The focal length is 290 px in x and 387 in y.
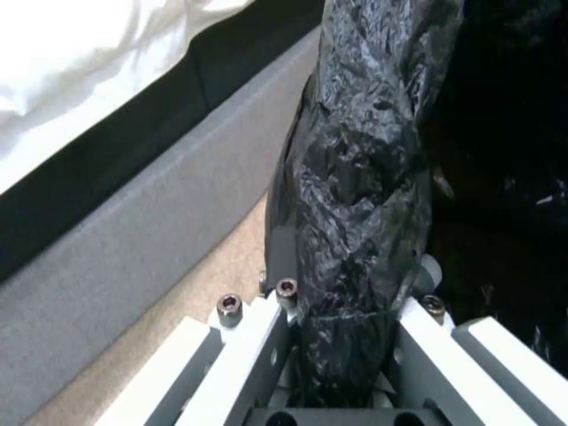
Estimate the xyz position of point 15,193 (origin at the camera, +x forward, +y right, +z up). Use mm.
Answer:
(330, -312, 18)

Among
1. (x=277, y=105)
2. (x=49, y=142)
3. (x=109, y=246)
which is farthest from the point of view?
(x=277, y=105)

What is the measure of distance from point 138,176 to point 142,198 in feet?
0.086

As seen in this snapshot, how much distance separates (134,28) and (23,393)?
421 mm

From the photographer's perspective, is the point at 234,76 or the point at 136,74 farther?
the point at 234,76

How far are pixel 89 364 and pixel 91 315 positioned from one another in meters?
0.074

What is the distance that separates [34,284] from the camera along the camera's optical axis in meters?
0.380

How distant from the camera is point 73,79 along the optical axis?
1.041 feet

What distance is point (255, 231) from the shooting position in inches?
23.86

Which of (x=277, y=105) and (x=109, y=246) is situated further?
(x=277, y=105)

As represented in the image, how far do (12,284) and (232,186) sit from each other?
342mm

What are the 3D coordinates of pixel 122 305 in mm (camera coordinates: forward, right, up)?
(483, -274, -114)

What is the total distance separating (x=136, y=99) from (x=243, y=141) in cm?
21.2

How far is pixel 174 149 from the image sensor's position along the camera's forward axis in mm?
483

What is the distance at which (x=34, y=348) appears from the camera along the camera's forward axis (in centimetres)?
40.7

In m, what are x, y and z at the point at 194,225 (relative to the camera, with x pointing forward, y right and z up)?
(0.538, -0.170, -0.015)

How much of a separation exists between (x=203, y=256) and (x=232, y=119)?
0.686ft

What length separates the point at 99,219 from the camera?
41.4cm

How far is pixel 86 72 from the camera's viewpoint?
32.6 centimetres

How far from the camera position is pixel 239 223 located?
62.5cm

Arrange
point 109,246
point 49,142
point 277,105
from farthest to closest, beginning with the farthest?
point 277,105, point 109,246, point 49,142

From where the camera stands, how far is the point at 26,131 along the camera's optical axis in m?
0.298

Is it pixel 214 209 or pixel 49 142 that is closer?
pixel 49 142
